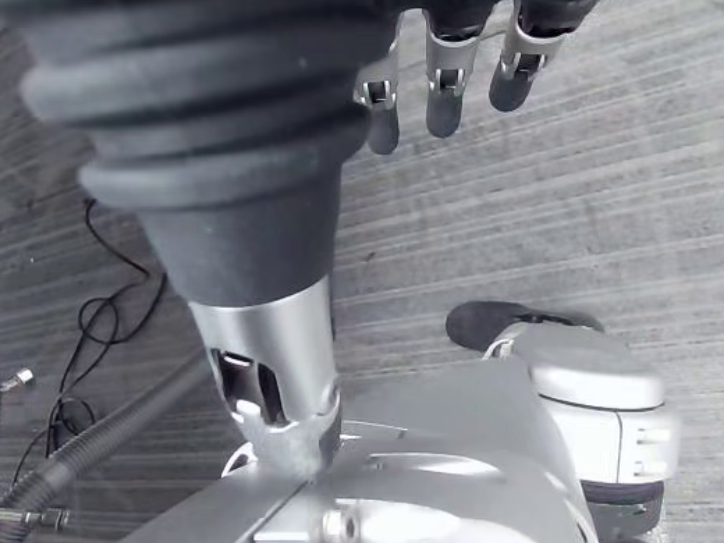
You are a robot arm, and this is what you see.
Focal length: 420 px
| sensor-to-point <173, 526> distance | 3.2 in |
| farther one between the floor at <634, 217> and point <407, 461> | The floor at <634, 217> |
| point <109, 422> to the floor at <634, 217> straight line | 29.1 in |
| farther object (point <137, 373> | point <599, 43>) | Point <137, 373> |
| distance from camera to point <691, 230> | 22.7 in |
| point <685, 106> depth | 23.8 in |
